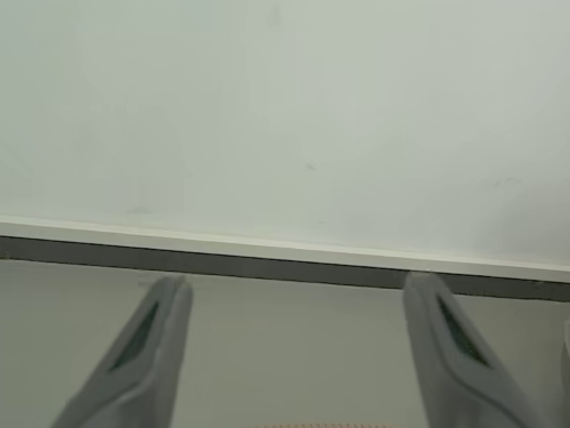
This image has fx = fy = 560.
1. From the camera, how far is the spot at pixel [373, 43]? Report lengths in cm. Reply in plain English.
In this image, the depth of the spot at pixel [373, 43] is roughly 67.4 centimetres.
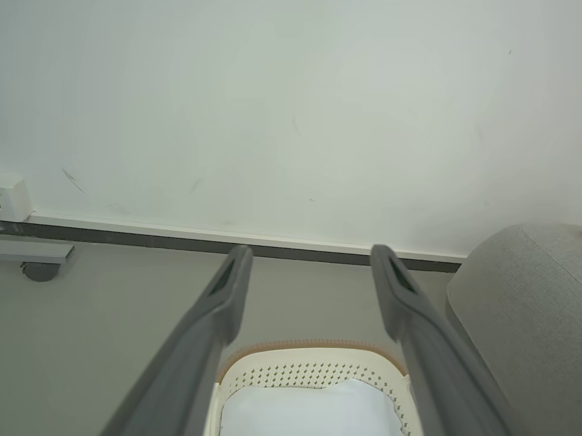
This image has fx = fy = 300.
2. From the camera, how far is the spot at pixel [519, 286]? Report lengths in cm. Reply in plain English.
In this image, the depth of the spot at pixel [519, 286] is roughly 49.1 centimetres.
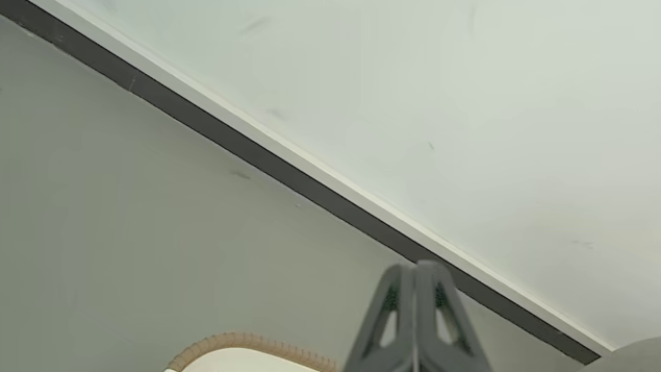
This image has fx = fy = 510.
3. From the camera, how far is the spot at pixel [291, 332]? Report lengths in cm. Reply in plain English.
In this image, the depth of the spot at pixel [291, 332] is roughly 64.7 centimetres.
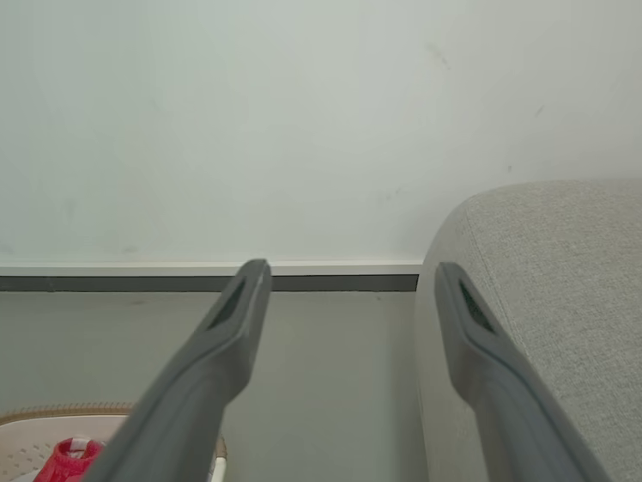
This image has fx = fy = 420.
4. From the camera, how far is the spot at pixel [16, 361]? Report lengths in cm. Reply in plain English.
In this image, the depth of the spot at pixel [16, 361] is roughly 74.7 centimetres.
